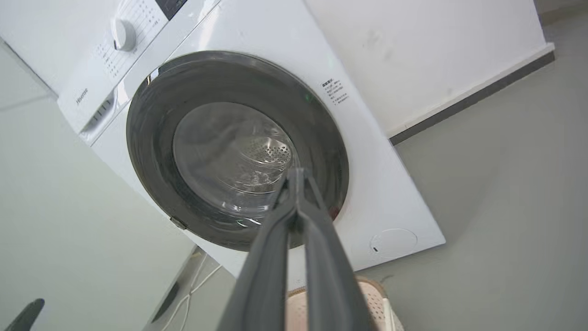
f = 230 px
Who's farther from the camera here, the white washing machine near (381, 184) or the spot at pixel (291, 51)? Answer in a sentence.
Out of the white washing machine near (381, 184) and the spot at pixel (291, 51), the one further from the camera is the white washing machine near (381, 184).
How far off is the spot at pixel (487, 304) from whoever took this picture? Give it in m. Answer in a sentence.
Relative to the camera, the spot at pixel (487, 304) sits at a depth of 0.430 m.
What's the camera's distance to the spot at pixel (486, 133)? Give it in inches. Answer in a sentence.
From the viewpoint of this photo, the spot at pixel (486, 133) is 30.0 in away.
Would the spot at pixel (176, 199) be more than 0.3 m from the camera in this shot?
yes
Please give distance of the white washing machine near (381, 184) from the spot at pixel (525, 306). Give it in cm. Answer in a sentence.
In the real scene, the white washing machine near (381, 184) and the spot at pixel (525, 306) are separated by 34.3 cm, point to point.
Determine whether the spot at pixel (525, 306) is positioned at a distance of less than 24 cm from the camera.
no
